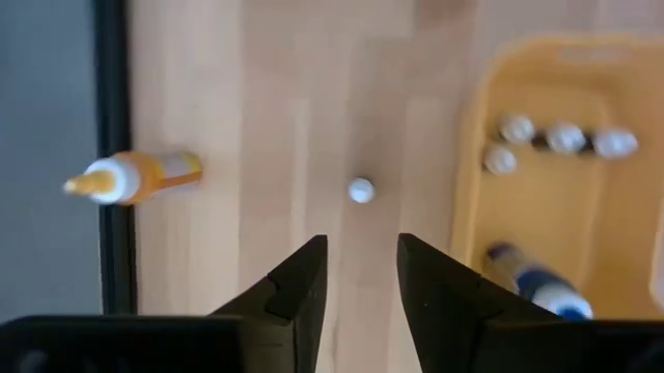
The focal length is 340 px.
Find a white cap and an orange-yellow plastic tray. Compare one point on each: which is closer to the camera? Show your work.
White cap: pixel (614, 141), depth ≈ 23.7 cm
Orange-yellow plastic tray: pixel (573, 207), depth ≈ 27.7 cm
Comparison: 23.7 < 27.7
Closer to the camera: white cap
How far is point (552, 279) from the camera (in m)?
0.216
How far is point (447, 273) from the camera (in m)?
0.076
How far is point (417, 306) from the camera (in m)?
0.086
